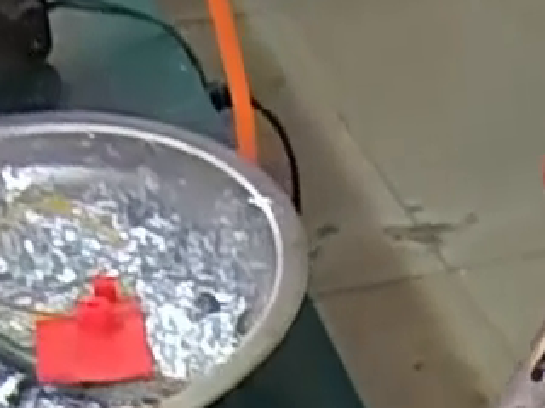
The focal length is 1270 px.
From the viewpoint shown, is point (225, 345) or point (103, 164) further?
point (103, 164)

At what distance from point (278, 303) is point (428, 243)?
1.385 meters

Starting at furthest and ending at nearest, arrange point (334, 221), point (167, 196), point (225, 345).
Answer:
point (334, 221)
point (167, 196)
point (225, 345)

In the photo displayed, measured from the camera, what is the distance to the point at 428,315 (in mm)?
1522

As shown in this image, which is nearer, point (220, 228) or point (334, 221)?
point (220, 228)

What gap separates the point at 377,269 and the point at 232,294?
1286 mm

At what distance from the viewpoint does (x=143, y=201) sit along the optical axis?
0.344m

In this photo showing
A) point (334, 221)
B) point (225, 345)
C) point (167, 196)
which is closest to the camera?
point (225, 345)

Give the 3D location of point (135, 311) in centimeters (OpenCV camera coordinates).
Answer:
(-3.4, 2.7, 31.7)

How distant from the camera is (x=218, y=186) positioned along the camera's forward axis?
1.076ft

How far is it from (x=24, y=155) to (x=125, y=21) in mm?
139

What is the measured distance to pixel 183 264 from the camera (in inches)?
13.08

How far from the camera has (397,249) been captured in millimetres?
1628

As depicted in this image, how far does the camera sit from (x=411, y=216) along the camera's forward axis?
5.592 ft

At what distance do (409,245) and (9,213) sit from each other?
131.4 centimetres

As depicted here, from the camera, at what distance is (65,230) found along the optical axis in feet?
1.139

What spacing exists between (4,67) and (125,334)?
0.180 meters

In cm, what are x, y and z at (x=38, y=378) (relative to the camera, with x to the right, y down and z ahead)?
(-5.6, 4.2, 30.2)

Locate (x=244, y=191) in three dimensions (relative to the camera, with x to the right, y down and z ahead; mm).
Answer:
(-7, -3, 320)

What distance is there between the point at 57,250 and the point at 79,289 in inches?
0.90

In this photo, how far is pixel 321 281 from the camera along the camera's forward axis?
5.186ft

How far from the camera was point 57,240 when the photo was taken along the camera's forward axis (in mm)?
346
